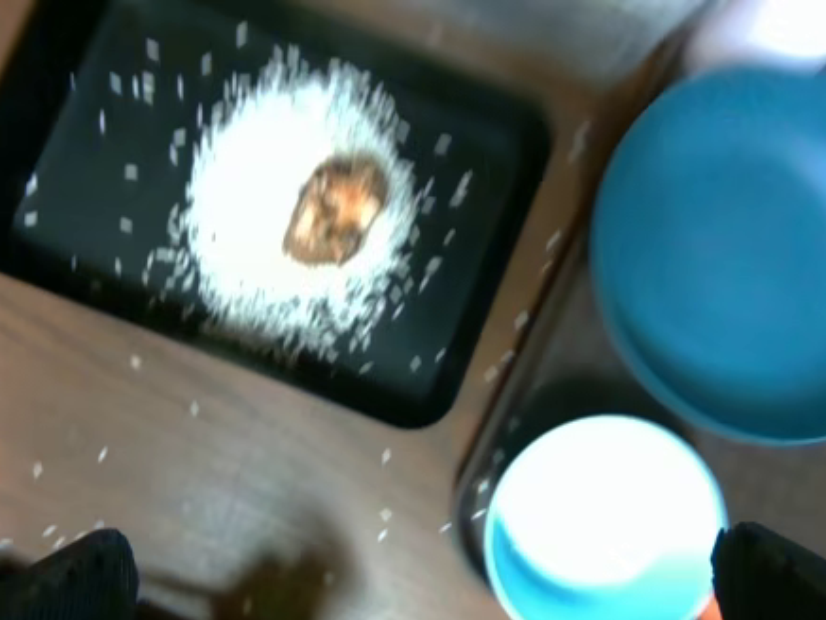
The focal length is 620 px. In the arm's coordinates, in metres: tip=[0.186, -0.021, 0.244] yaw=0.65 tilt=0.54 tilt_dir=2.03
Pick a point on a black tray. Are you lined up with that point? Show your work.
Black tray: pixel (63, 171)
Going straight down, the gripper lands at: (372, 434)
Gap right in the picture ≈ -0.174 m
Gap up in the picture ≈ 0.143 m
Picture right, in the arm's axes = (cos(yaw), sin(yaw)) = (cos(0.65), sin(0.65)) = (0.796, 0.605)
Picture up, in the arm's axes = (-sin(yaw), cos(yaw)) = (-0.605, 0.796)
Move = gap right * picture right + gap up * picture up = -0.174 * (0.796, 0.605) + 0.143 * (-0.605, 0.796) = (-0.225, 0.009) m
Target = tip + move = (0.186, -0.021) + (-0.225, 0.009) = (-0.039, -0.012) m
Length of the move = sqrt((-0.225)^2 + 0.009^2) = 0.225 m
Lined up (within 0.02 m)? 0.225 >= 0.02, so no
